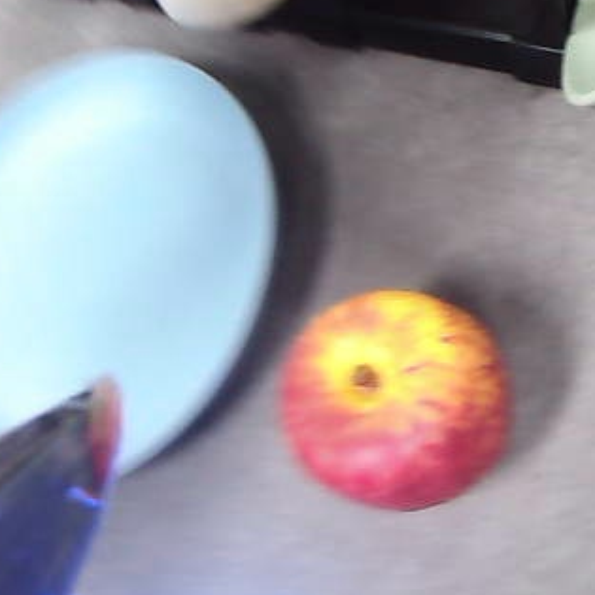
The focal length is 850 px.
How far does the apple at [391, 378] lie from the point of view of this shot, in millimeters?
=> 256
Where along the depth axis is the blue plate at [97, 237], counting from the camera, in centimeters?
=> 39.7
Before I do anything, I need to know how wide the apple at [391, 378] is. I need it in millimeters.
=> 70
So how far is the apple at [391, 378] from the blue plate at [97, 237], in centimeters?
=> 20.0
